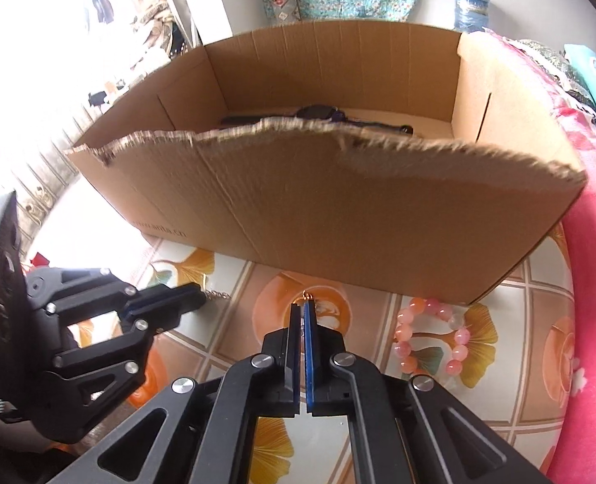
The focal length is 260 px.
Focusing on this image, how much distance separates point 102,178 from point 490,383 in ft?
0.940

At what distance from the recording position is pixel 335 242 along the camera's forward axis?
4.60 inches

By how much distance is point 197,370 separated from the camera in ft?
0.459

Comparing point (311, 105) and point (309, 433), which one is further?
point (311, 105)

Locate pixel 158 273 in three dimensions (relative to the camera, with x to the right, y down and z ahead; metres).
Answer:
(-0.116, 0.025, 0.189)

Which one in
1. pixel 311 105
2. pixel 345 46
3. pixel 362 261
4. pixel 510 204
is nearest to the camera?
pixel 510 204

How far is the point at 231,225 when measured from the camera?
0.137 m

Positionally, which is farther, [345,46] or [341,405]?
[345,46]

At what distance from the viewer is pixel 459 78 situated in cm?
17.5

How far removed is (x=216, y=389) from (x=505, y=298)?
0.561ft

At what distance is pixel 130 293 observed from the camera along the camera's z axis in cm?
13.5

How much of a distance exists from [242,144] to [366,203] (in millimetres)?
47

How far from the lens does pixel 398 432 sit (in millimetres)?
47

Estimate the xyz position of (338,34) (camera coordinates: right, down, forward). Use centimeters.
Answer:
(4.1, -21.1, 19.2)

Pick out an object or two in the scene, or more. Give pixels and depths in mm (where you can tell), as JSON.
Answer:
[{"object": "pink bead bracelet", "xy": [431, 336]}, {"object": "thin silver chain", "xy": [218, 295]}, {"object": "torn cardboard box", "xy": [344, 207], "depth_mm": 93}, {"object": "dark watch", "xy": [319, 114], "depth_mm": 239}]

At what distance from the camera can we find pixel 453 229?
0.264 feet

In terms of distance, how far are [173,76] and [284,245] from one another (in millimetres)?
238

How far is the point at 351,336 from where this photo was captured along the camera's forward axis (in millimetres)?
137
